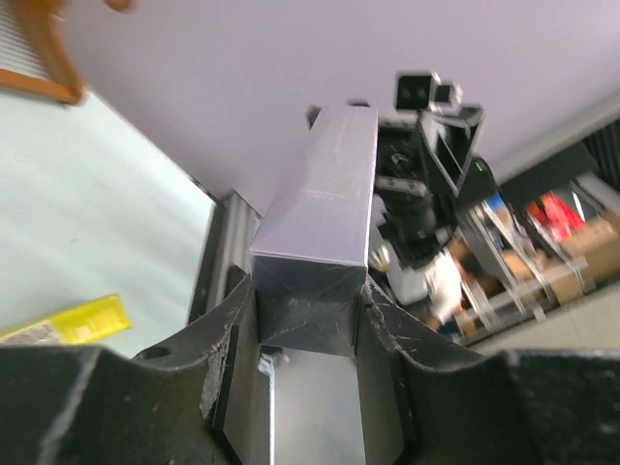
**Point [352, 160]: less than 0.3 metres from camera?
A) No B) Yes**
B)

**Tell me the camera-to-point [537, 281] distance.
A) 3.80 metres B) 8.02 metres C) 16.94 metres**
A)

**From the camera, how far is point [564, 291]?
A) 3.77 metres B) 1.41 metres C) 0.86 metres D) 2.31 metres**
A)

